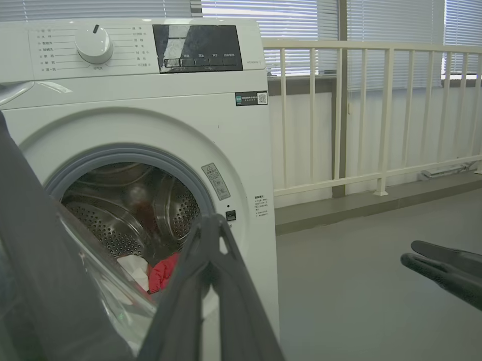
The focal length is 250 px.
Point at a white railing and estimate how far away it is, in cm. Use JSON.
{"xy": [478, 125], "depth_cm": 173.2}
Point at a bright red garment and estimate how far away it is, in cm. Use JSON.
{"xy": [160, 274], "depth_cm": 51.2}
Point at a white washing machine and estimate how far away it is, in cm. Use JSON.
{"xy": [128, 95], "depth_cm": 39.8}
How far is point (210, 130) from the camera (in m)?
0.444
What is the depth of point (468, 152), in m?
1.765
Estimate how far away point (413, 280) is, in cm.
88.6
